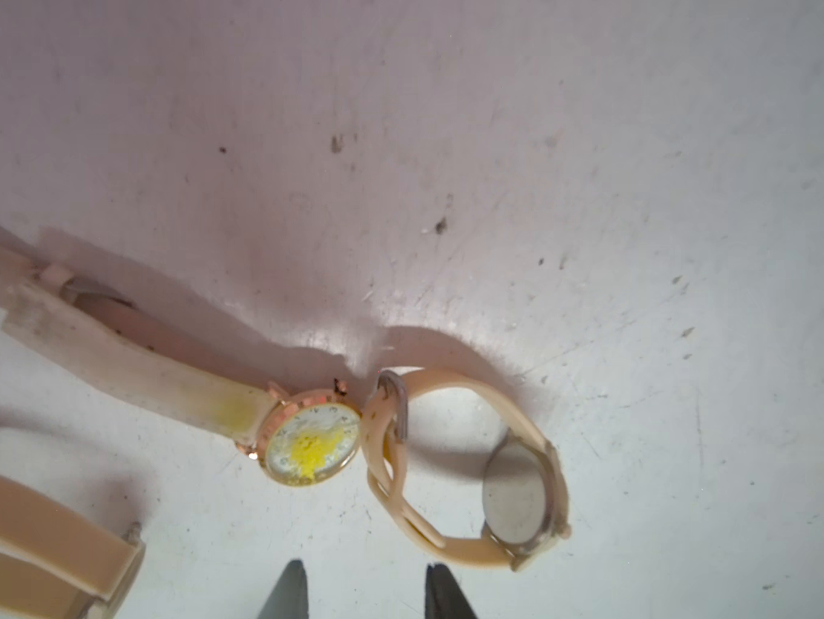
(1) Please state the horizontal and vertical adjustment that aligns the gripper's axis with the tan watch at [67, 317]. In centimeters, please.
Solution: 6.3 centimeters to the left, then 5.6 centimeters up
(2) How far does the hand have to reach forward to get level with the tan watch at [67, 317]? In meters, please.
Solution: around 0.019 meters
